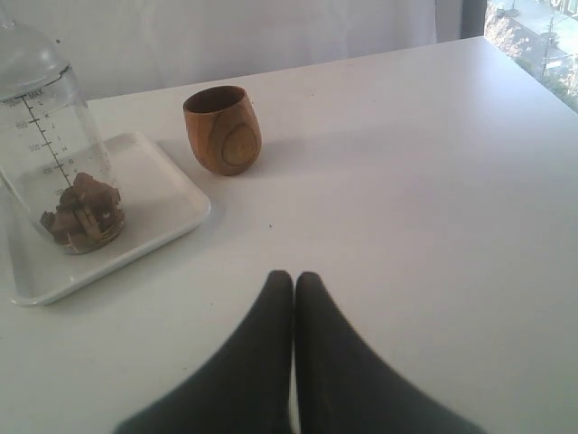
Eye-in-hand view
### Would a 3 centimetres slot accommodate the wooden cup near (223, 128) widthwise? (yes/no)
No

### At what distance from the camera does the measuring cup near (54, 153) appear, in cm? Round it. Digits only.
37

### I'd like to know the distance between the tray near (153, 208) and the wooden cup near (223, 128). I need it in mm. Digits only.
112

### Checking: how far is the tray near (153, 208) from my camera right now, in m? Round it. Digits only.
0.47

